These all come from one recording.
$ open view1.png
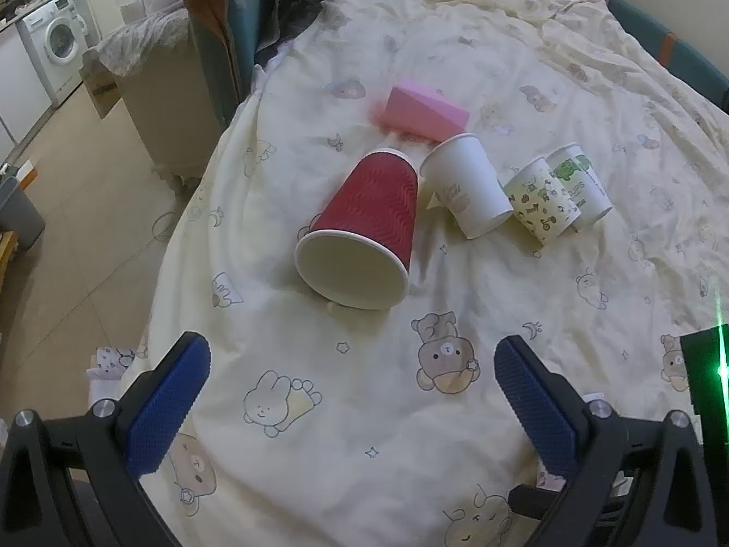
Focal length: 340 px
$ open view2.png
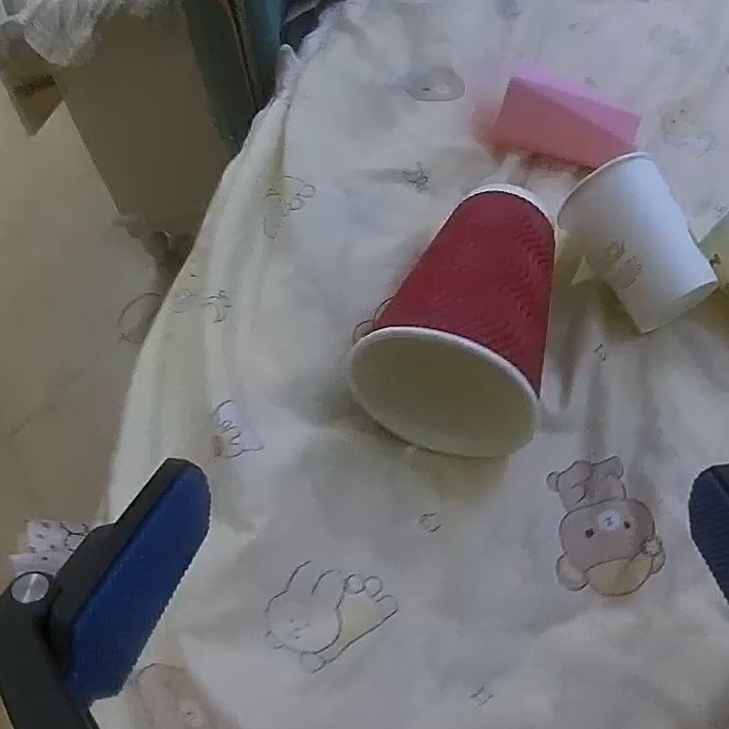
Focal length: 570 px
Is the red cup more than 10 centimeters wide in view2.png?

nope

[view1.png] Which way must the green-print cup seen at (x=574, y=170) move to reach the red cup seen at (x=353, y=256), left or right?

left

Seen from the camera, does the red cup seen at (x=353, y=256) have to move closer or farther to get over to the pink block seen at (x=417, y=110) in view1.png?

farther

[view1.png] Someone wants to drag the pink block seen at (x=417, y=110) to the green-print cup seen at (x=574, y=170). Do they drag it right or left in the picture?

right

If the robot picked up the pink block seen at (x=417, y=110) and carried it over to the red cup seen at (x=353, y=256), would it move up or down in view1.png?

down

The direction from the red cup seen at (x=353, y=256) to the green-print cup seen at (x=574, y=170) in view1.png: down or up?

up

